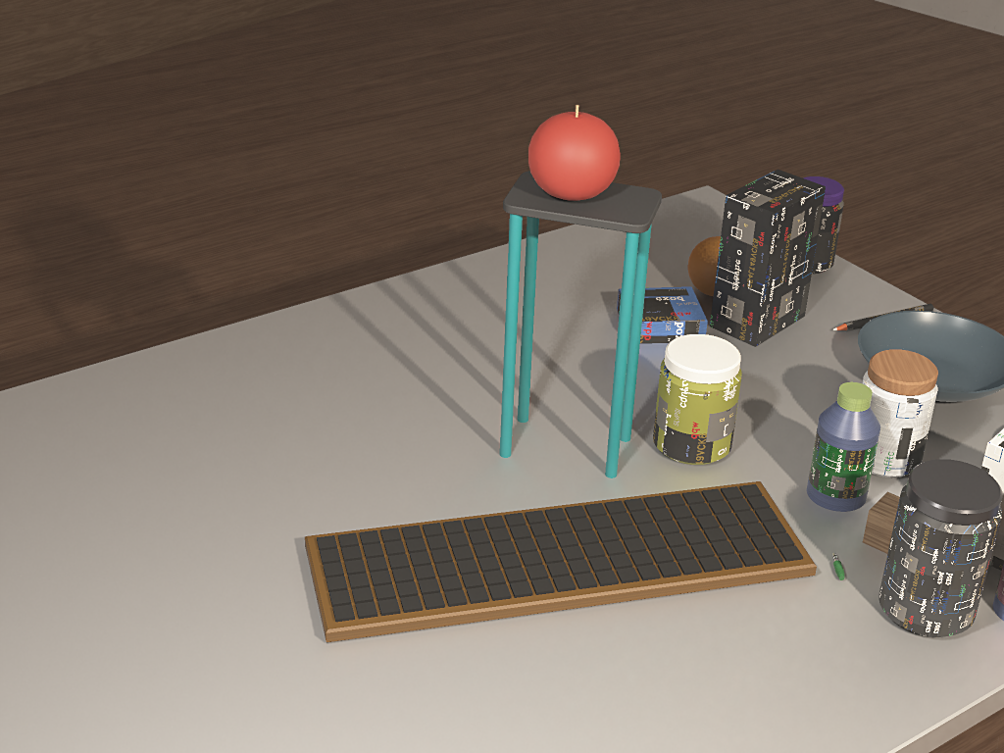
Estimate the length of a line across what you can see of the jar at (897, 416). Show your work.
Actual size ~ 12.2 cm
Edge pixels: (894, 476), (901, 350)
Size in the image = sqrt((901 - 894)**2 + (476 - 350)**2) = 126 px
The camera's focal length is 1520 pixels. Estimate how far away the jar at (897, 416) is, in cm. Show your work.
Distance from the camera = focal length * actual size / size in the image = 1520 * 12.2 / 126 = 147.2 cm
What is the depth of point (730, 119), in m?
3.933
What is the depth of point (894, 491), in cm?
146.2
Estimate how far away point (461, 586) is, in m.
1.293
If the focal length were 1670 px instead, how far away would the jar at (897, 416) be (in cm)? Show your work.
Distance from the camera = focal length * actual size / size in the image = 1670 * 12.2 / 126 = 161.7 cm
